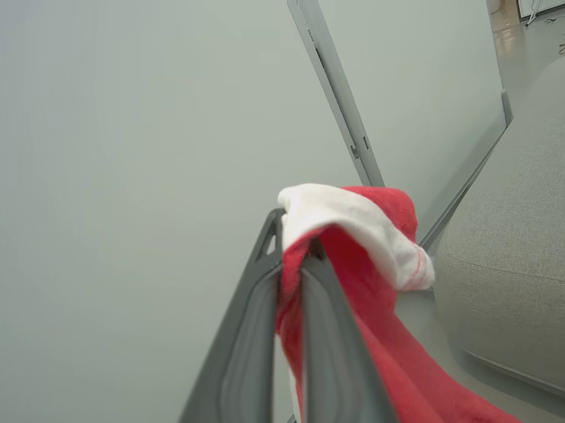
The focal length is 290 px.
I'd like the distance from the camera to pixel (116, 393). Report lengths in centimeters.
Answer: 44.8 centimeters
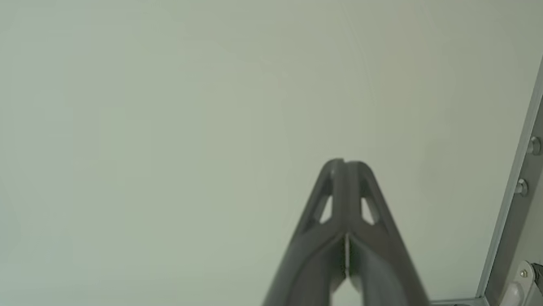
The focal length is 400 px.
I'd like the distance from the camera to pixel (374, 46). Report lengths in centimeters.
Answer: 62.3 centimeters
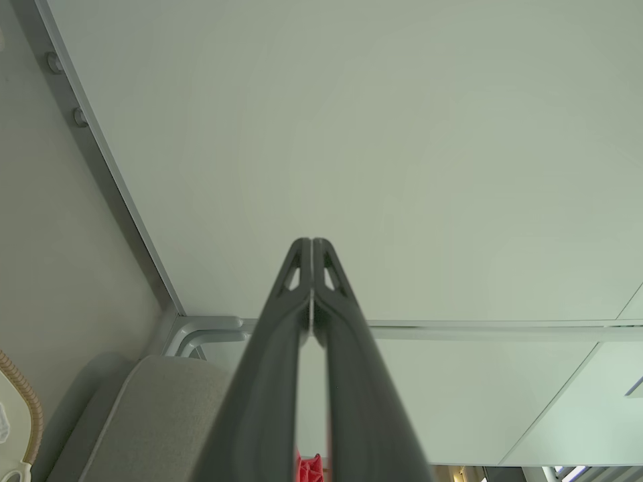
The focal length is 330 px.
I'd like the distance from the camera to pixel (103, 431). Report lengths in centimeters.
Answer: 54.8 centimeters
